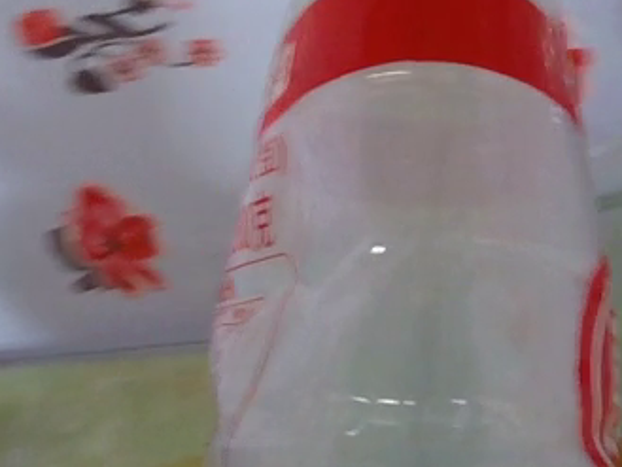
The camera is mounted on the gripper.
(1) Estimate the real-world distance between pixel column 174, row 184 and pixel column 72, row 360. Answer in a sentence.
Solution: The vector from pixel column 174, row 184 to pixel column 72, row 360 has a length of 21.6 cm.
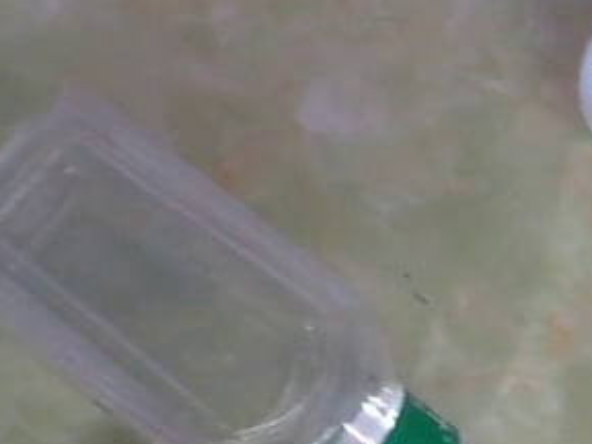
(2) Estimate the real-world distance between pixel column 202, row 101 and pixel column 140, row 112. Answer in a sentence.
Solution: The vector from pixel column 202, row 101 to pixel column 140, row 112 has a length of 2.0 cm.
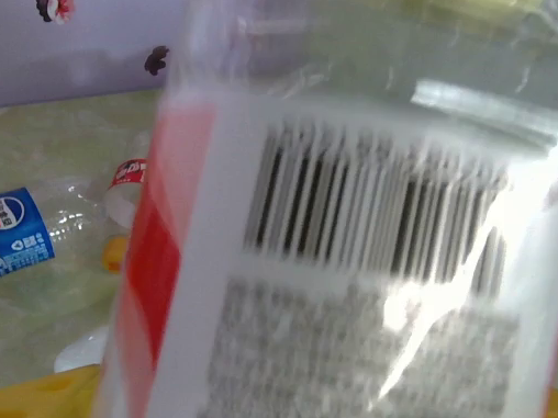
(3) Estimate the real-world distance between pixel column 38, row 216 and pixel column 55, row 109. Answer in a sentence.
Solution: The vector from pixel column 38, row 216 to pixel column 55, row 109 has a length of 21.3 cm.
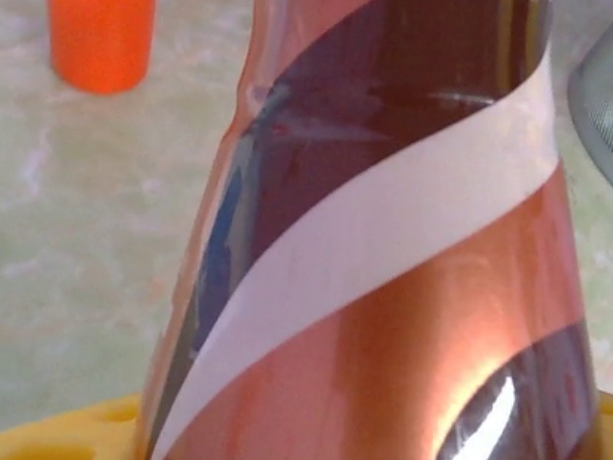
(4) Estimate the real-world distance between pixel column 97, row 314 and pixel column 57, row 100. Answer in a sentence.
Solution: The vector from pixel column 97, row 314 to pixel column 57, row 100 has a length of 12.5 cm.
